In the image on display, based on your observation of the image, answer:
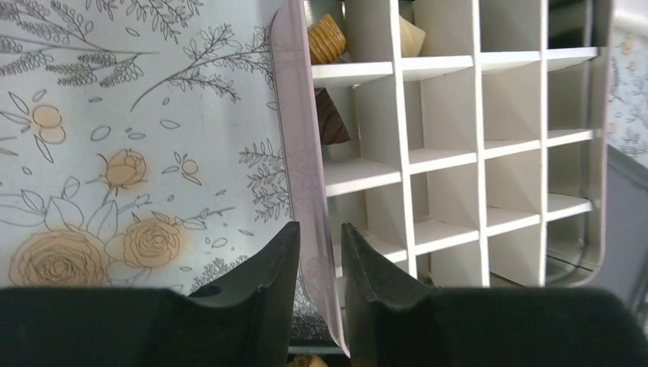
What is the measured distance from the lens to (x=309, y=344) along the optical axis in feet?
0.631

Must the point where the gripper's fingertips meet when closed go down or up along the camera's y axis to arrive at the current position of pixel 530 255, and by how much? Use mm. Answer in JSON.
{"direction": "down", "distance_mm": 22}

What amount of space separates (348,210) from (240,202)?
0.206 feet

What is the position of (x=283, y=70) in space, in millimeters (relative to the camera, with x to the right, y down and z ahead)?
(-20, -56, 159)

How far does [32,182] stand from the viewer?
148 mm

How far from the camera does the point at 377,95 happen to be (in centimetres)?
16.5

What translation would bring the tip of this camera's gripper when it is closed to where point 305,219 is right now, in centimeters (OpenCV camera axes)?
(-0.8, -0.3, 1.7)

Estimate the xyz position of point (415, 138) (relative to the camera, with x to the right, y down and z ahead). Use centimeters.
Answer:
(5.6, -3.0, 20.6)

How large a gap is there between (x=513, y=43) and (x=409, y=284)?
0.169 meters

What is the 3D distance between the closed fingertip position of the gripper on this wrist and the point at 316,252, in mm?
14

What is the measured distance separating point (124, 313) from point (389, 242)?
15.5 centimetres

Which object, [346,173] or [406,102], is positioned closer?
[346,173]

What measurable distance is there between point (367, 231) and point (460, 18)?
4.92 inches

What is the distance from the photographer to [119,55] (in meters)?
0.152

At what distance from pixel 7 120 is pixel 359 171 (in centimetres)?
15.9

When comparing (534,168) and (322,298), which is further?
(534,168)

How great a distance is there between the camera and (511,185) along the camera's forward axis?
0.647 ft

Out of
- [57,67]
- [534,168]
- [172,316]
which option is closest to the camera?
[172,316]

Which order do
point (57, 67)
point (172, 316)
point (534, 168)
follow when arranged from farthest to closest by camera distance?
1. point (534, 168)
2. point (57, 67)
3. point (172, 316)

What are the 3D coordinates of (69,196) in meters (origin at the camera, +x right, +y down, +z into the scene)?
(-0.122, 0.004, 0.154)

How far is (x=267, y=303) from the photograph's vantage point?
0.213 ft

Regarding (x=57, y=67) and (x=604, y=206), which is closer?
(x=57, y=67)

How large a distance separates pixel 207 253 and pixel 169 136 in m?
0.065

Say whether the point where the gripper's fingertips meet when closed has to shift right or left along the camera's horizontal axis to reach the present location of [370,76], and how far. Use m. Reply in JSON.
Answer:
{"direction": "right", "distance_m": 0.023}

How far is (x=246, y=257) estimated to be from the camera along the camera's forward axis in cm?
18.7

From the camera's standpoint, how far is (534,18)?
17.2 cm

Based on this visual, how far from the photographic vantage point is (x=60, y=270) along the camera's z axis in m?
0.157
